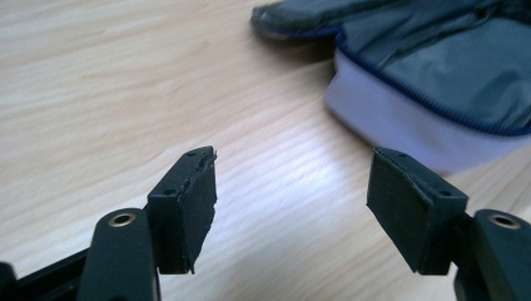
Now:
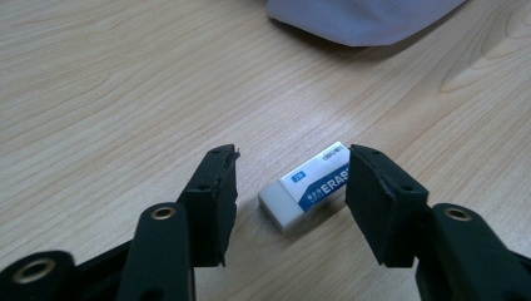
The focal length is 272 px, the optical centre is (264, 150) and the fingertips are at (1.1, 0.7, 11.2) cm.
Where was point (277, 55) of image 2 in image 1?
[330, 153]
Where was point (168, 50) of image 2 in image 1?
[222, 128]
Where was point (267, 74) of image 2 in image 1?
[318, 175]
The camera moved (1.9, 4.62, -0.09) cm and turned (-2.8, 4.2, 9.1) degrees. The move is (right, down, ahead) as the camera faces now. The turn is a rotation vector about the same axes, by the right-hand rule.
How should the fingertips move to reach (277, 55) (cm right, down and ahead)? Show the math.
In image 1: (330, 153)
Lens distortion: small
Corrected for the turn = (330, 153) rotated by (2.8, -4.2, -9.1) degrees = (308, 131)
Parallax in y = 131 - 55 = 76 px
Pixels from centre = 131 - 150 = -19 px
Depth = (focal length * move down - pixels from centre * move ahead) / parallax = (272 * 4.62 - (-19) * (-0.09)) / 76 = (1256.64 - 1.71) / 76 = 1254.93 / 76 = 16.5 cm
Right of the camera = (x - centre x) * depth / focal length = (277 - 264) * 16.5 / 272 = 0.8 cm
Down from the camera = (y - centre y) * depth / focal length = (55 - 150) * 16.5 / 272 = -5.8 cm
From the fingertips = (right, down, depth) - fingertips = (0.8, -5.8, 16.5) - (1.1, 0.7, 11.2) = (-0.3, -6.5, 5.3) cm
Between the fingers? no
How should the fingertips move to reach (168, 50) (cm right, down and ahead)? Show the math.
In image 1: (222, 128)
Lens distortion: small
Corrected for the turn = (222, 128) rotated by (2.8, -4.2, -9.1) degrees = (197, 123)
Parallax in y = 123 - 50 = 73 px
Pixels from centre = 123 - 150 = -27 px
Depth = (focal length * move down - pixels from centre * move ahead) / parallax = (272 * 4.62 - (-27) * (-0.09)) / 73 = (1256.64 - 2.43) / 73 = 1254.21 / 73 = 17.2 cm
Right of the camera = (x - centre x) * depth / focal length = (168 - 264) * 17.2 / 272 = -6.1 cm
Down from the camera = (y - centre y) * depth / focal length = (50 - 150) * 17.2 / 272 = -6.3 cm
From the fingertips = (right, down, depth) - fingertips = (-6.1, -6.3, 17.2) - (1.1, 0.7, 11.2) = (-7.2, -7.0, 6.0) cm
Between the fingers? no
